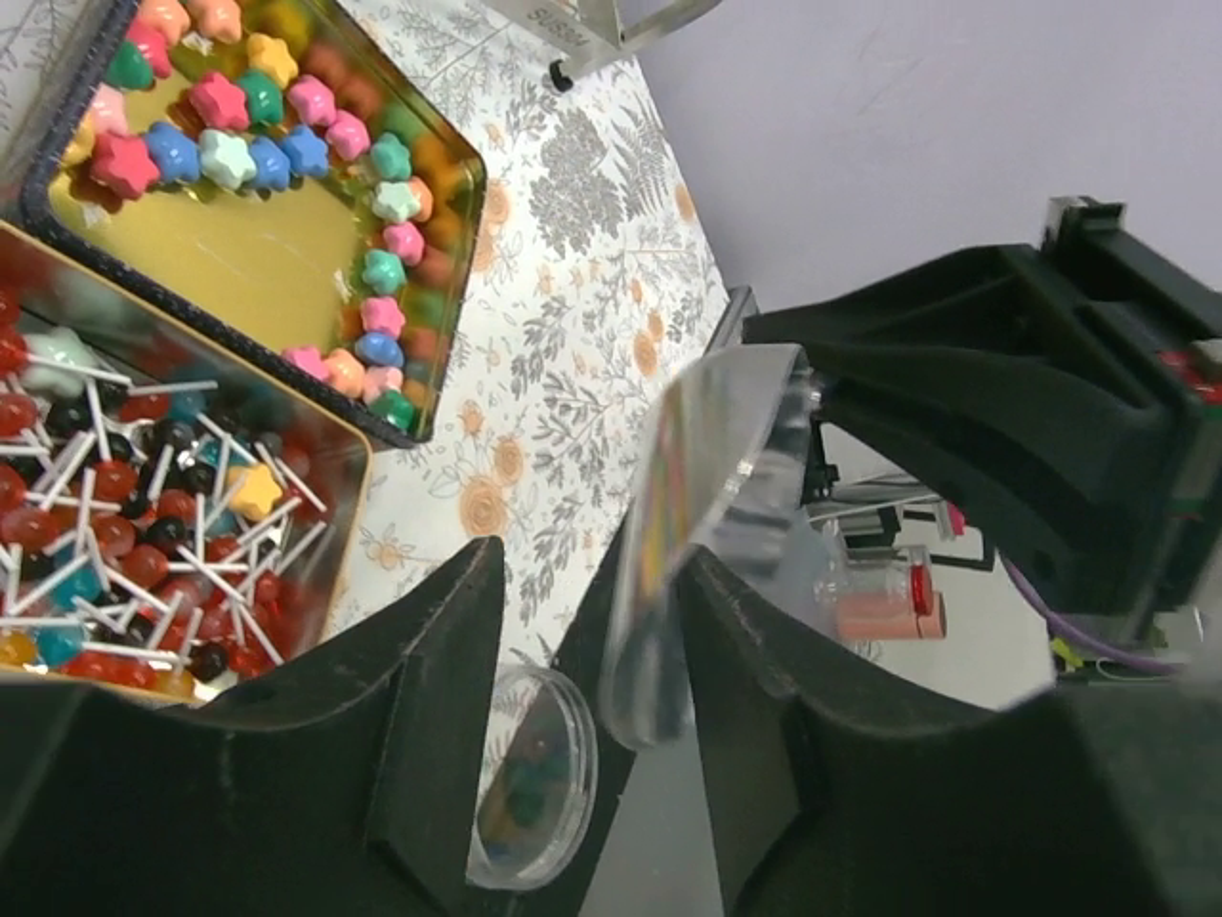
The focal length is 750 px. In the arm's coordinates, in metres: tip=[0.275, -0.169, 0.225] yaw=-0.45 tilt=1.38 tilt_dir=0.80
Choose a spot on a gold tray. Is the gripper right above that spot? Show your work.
Gold tray: at (270, 262)
Where the gripper would land: (114, 613)
Offset right in the image ~ 0.042 m
Offset up in the image ~ 0.163 m
Image right, in the arm's axes = (cos(yaw), sin(yaw)) = (cos(-0.45), sin(-0.45)) = (0.900, -0.435)
Image up, in the arm's axes = (-sin(yaw), cos(yaw)) = (0.435, 0.900)
Move = offset right * image right + offset up * image up = 0.042 * (0.900, -0.435) + 0.163 * (0.435, 0.900) = (0.109, 0.128) m
New position = tip + move = (0.275, -0.169) + (0.109, 0.128) = (0.384, -0.041) m
Length of the move = sqrt(0.109**2 + 0.128**2) = 0.168 m
Lined up (within 0.02 m)? 0.168 >= 0.02, so no
